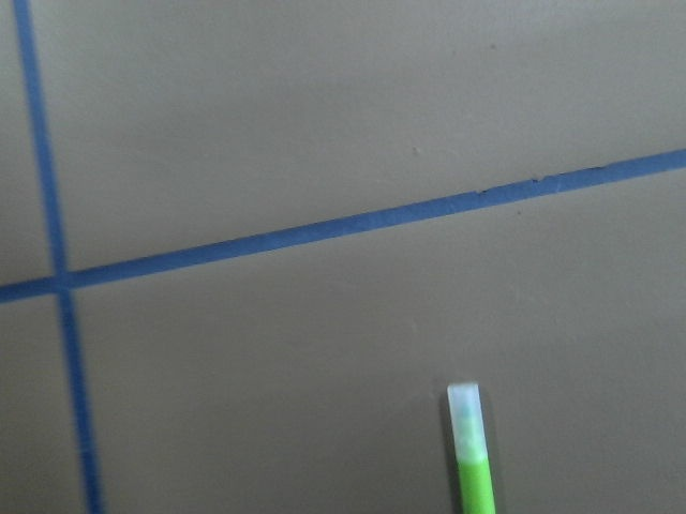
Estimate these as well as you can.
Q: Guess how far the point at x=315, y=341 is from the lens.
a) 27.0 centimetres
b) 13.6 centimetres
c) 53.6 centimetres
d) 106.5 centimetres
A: a)
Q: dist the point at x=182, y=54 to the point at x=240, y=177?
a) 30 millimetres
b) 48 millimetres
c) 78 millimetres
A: c)
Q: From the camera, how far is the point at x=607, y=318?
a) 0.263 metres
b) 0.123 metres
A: a)
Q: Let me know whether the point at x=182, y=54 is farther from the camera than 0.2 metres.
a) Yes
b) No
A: a)
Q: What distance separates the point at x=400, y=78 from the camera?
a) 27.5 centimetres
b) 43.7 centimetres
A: a)
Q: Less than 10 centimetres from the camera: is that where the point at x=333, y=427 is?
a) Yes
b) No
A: b)
